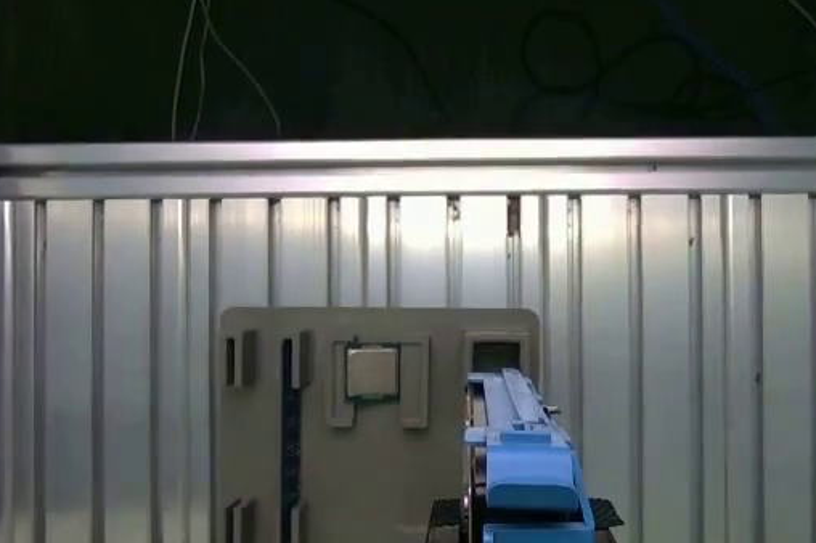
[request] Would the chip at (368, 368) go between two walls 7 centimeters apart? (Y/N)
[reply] Y
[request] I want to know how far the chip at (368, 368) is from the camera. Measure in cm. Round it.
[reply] 40 centimeters
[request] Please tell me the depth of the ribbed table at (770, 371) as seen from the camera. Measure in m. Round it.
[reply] 0.42 meters
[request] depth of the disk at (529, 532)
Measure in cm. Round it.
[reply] 12 centimeters
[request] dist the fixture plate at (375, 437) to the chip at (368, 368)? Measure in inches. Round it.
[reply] 2 inches
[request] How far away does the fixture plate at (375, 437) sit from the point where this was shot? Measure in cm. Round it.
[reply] 41 centimeters
